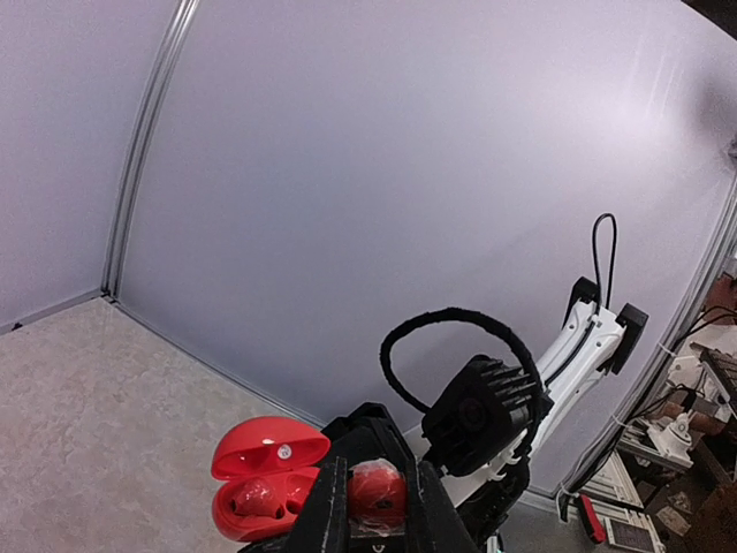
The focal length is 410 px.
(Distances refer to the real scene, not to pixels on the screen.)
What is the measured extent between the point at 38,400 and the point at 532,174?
788mm

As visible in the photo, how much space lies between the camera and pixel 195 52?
62.4 cm

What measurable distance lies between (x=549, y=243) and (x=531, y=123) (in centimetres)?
18.4

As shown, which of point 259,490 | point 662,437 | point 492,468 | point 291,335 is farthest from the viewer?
point 662,437

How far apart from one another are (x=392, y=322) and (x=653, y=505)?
2791 millimetres

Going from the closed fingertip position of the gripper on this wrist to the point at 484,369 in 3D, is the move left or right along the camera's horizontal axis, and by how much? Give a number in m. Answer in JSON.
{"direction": "right", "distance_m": 0.045}

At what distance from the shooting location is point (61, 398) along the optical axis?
443 mm

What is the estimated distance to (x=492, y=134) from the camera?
0.56 metres

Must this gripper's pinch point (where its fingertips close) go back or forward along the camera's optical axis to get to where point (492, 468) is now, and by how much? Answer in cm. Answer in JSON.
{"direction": "forward", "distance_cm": 8.5}

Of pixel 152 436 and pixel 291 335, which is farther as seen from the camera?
pixel 291 335

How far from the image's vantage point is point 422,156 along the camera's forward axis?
1.941 ft

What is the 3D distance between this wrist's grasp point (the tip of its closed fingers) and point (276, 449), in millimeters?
54

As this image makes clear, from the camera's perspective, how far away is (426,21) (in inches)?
21.23

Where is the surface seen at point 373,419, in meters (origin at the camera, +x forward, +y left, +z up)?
(0.205, -0.002, -0.075)

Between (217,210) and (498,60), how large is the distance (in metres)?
0.53

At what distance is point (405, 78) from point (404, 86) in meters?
0.01

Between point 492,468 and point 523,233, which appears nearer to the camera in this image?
point 492,468

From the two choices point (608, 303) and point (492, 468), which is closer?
point (492, 468)

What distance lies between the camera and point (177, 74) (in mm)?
640

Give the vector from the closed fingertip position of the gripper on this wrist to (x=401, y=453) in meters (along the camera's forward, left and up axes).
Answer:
(0.106, -0.015, -0.042)

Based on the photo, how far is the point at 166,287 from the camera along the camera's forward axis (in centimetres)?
74.5

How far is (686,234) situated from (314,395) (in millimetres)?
714

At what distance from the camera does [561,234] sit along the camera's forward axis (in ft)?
1.88

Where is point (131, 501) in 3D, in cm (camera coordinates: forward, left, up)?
(37.0, 27.9, -26.3)

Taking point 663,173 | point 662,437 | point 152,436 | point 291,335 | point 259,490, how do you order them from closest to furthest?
point 259,490 → point 152,436 → point 663,173 → point 291,335 → point 662,437

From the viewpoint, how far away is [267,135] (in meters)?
0.63

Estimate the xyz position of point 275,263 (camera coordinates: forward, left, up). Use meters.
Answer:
(0.682, 0.160, 0.024)
